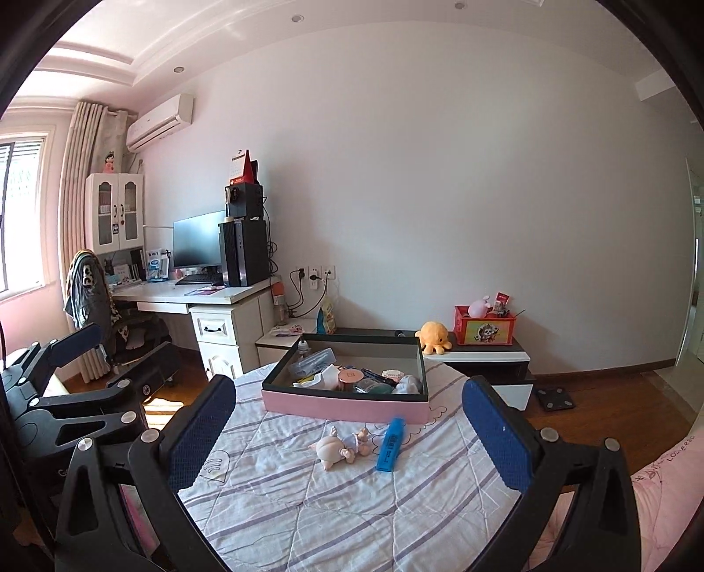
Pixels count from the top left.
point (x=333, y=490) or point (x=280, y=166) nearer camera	point (x=333, y=490)
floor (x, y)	(x=164, y=406)
